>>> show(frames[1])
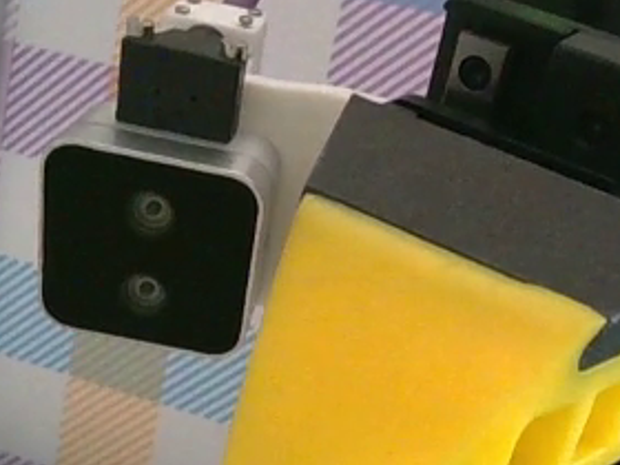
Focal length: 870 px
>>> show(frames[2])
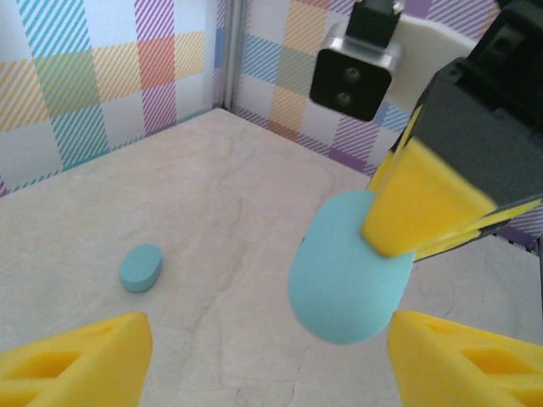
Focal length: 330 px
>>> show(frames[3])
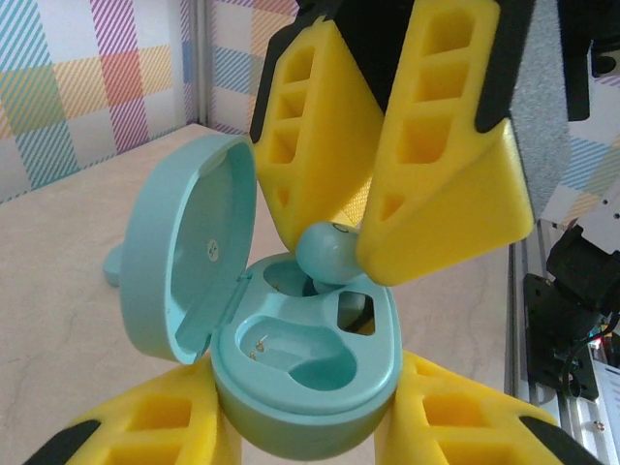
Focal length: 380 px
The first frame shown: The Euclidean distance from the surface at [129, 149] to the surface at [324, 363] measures 9cm.
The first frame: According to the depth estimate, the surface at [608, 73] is 13cm from the camera.
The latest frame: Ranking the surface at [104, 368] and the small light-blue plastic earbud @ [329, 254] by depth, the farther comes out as the surface at [104, 368].
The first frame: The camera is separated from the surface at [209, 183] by 16cm.
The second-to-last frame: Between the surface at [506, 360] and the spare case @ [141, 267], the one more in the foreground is the surface at [506, 360].
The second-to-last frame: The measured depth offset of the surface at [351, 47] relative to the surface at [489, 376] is 11cm.
